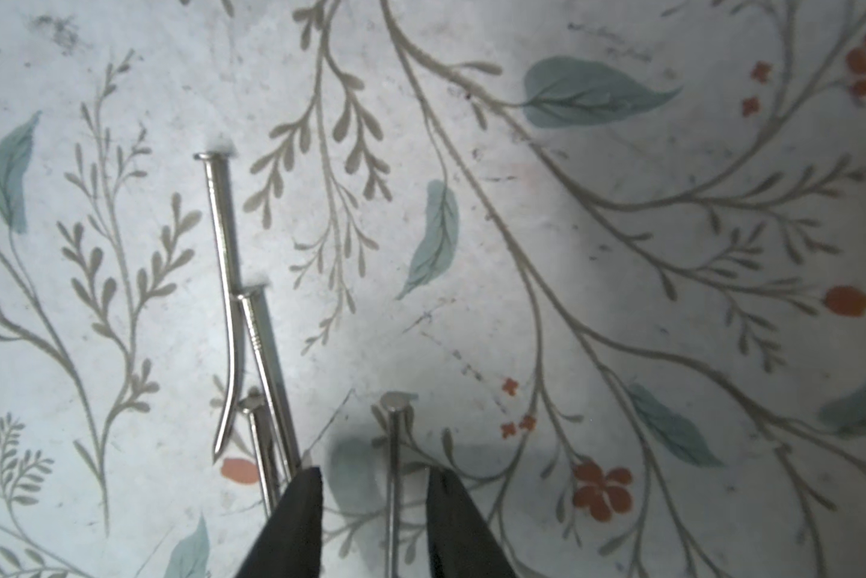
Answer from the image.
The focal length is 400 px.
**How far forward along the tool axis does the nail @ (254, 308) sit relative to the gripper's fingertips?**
0.7 in.

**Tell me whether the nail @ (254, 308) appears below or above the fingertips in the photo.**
In the photo, the nail @ (254, 308) is above the fingertips.

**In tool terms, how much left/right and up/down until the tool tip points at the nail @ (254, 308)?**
Approximately 1.2 in left and 1.4 in up.

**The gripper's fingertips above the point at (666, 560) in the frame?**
Yes.

